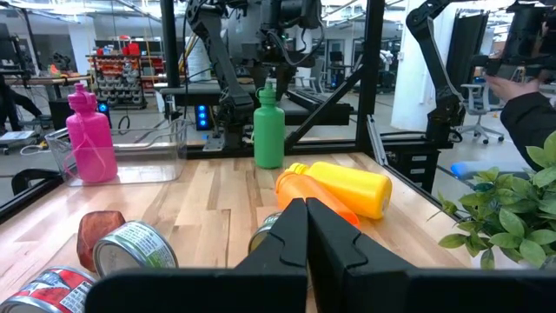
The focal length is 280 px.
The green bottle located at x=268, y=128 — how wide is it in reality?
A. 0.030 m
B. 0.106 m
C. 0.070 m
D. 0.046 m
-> C
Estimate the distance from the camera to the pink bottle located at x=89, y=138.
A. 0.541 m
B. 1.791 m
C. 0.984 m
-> A
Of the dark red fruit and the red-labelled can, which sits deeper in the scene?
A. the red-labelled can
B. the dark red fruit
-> B
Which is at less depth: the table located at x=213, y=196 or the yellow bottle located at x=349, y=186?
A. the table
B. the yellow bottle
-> B
